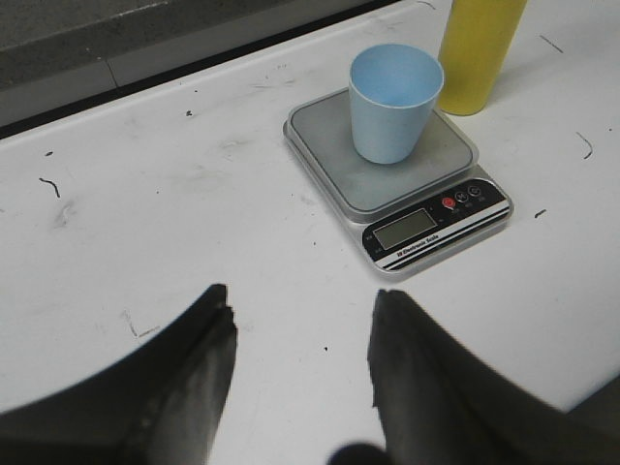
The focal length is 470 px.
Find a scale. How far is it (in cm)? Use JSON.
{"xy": [426, 228], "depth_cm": 41.6}
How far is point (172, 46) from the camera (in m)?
0.530
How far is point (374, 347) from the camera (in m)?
0.121
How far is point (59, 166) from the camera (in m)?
0.485
